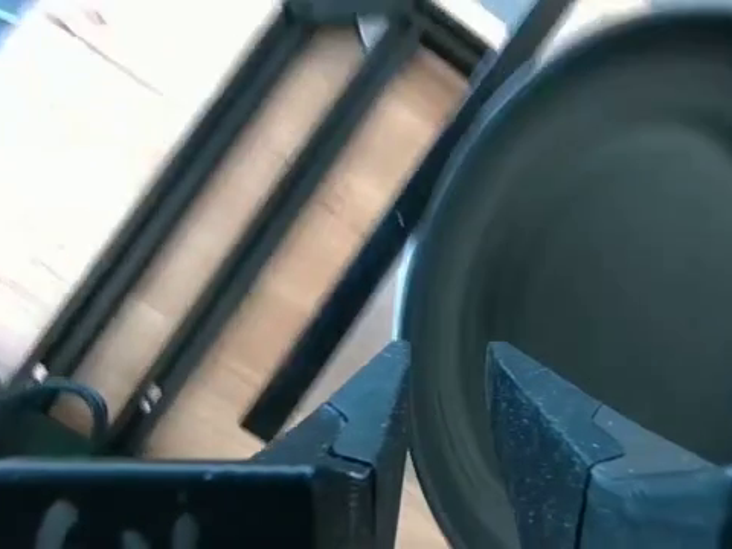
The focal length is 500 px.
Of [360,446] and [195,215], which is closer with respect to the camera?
[360,446]

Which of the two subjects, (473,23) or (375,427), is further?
(473,23)

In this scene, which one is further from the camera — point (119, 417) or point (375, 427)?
point (119, 417)

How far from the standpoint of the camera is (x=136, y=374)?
11.74 inches

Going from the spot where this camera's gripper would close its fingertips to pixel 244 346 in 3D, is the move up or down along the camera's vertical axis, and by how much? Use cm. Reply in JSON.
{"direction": "down", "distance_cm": 2.4}

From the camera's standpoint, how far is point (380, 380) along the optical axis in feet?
0.272

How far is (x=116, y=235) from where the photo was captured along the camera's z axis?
294mm

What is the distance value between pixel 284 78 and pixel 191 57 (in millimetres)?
55

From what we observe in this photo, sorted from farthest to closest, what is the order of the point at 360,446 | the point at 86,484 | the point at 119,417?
the point at 119,417, the point at 360,446, the point at 86,484

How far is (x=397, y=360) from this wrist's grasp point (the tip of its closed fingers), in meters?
0.021

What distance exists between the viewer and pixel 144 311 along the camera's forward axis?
300 millimetres

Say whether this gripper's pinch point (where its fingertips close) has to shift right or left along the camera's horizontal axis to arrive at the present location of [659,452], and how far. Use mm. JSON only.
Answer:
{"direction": "right", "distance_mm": 17}

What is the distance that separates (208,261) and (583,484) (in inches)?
10.79

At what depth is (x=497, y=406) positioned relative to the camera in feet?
0.307

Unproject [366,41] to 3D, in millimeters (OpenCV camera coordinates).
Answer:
(1, -143, 305)

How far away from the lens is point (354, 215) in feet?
1.026

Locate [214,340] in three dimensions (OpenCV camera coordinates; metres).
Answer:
(-0.089, 0.039, 0.301)

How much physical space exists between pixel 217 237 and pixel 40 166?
0.339 feet

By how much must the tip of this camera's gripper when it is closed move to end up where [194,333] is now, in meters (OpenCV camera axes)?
(-0.120, 0.014, 0.191)

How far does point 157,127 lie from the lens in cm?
30.2

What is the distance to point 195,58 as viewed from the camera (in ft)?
0.996

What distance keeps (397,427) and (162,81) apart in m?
0.291

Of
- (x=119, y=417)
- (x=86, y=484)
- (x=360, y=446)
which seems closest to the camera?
(x=86, y=484)

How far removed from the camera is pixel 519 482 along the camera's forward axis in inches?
3.28

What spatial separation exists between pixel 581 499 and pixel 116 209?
30.1 centimetres

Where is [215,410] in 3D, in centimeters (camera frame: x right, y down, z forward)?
(-8.9, 8.2, 30.4)

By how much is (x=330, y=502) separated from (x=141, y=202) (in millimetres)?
295
